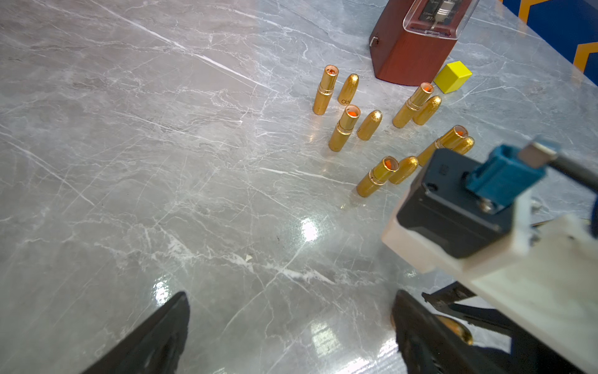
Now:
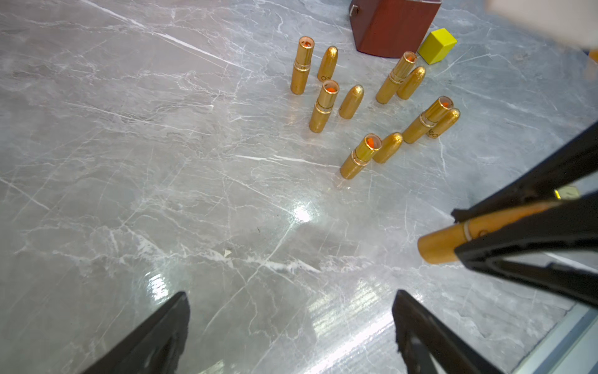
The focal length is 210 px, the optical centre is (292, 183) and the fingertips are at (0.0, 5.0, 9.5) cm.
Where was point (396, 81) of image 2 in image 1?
[413, 108]
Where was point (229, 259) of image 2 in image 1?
[250, 263]
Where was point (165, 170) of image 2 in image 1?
[196, 177]
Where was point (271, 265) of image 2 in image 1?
[288, 273]
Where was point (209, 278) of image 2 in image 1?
[230, 280]
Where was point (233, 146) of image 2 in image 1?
[258, 159]
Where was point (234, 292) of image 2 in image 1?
[253, 295]
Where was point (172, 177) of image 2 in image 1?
[202, 184]
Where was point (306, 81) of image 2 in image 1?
[327, 104]
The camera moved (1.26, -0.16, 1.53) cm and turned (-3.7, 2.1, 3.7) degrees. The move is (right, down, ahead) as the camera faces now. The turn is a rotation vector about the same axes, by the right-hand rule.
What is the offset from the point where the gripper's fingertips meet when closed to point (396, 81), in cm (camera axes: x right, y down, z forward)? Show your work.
Same point in image 1: (413, 108)
Lens distortion: small
Corrected for the turn = (413, 108) rotated by (3.7, -2.1, -3.7) degrees = (400, 86)
Shift in y = 86 - 81 = 5 px, too small to triangulate
Estimated depth: about 24.6 cm
Right of the camera: about 12.2 cm
Down from the camera: about -11.1 cm
From the fingertips = (right, down, depth) - fingertips = (12.2, -11.1, 24.6) - (0.0, 5.0, 9.5) = (12.2, -16.1, 15.1) cm
Between the fingers? no
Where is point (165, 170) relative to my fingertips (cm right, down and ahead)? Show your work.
Same point in image 1: (196, 177)
Lens distortion: small
Corrected for the turn = (196, 177) rotated by (3.7, -2.1, -3.7) degrees = (186, 170)
Shift in x = 186 - 165 = 21 px
Pixels from centre = 186 - 292 = -106 px
Depth = (focal length * move right - pixels from centre * move ahead) / shift = (210 * 1.26 - (-106) * 1.53) / 21 = (264.6 - (-162.18)) / 21 = 426.78 / 21 = 20.3 cm
Right of the camera: about -12.3 cm
Down from the camera: about -1.1 cm
From the fingertips = (right, down, depth) - fingertips = (-12.3, -1.1, 20.3) - (0.0, 5.0, 9.5) = (-12.3, -6.1, 10.8) cm
Between the fingers? no
